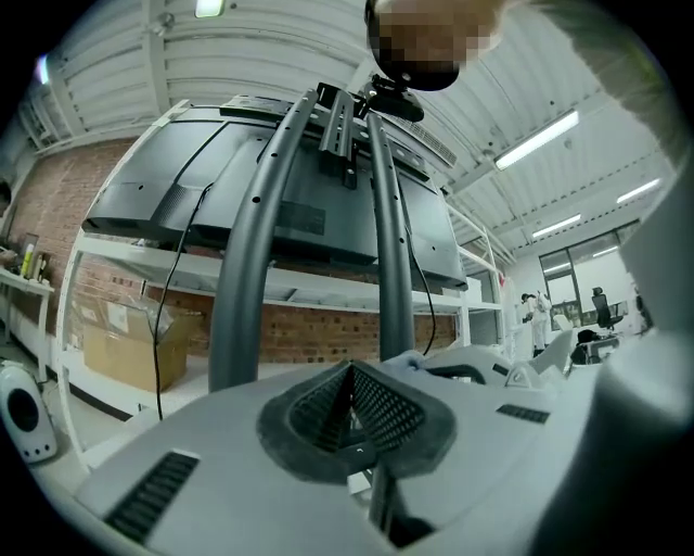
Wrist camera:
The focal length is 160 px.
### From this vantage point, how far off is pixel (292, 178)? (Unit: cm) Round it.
Roughly 30 centimetres.

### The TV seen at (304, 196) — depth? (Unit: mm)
I'd estimate 293 millimetres.

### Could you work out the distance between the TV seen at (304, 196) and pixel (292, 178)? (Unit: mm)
I get 55 millimetres.

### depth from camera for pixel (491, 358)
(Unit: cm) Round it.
It's roughly 12 centimetres from the lens.

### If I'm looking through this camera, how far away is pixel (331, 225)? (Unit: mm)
Estimated at 294 millimetres.

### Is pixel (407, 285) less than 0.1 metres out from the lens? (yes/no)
No

